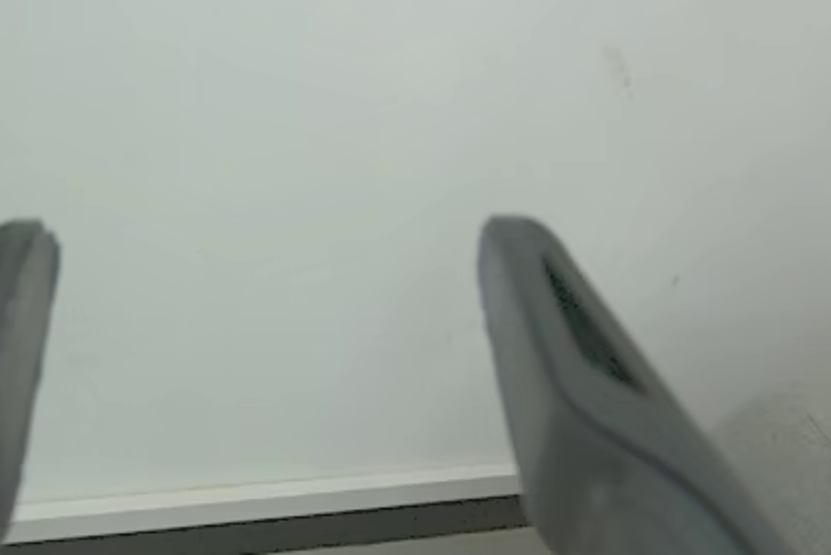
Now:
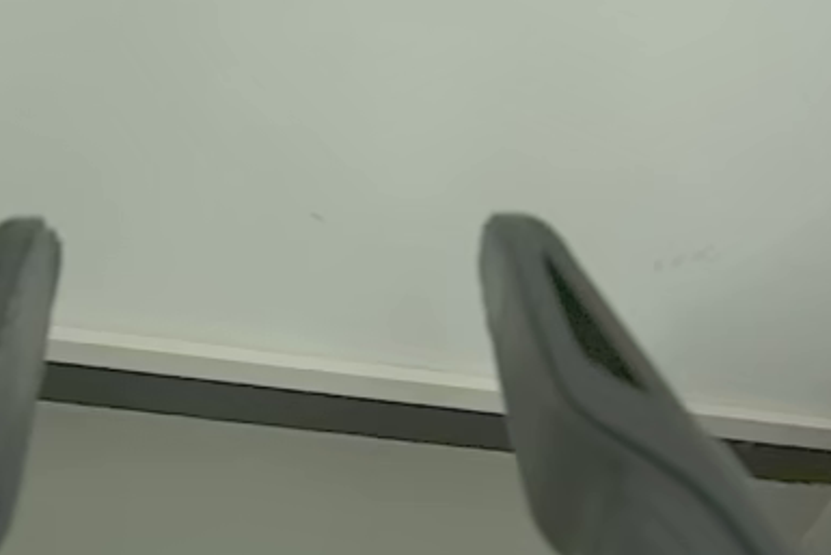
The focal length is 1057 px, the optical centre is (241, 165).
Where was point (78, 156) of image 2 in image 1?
out of view
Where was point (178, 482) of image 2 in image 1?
out of view
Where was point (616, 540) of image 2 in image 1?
on the gripper
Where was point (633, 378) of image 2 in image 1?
on the gripper
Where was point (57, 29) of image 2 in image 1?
out of view
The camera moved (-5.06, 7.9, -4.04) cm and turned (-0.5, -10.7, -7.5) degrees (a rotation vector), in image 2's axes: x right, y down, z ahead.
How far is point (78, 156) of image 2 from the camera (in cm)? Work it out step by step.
Same point in image 1: out of view, so can't triangulate
Depth ≈ 71.8 cm
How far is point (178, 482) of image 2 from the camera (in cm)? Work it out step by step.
Same point in image 1: out of view, so can't triangulate
Depth ≈ 78.3 cm
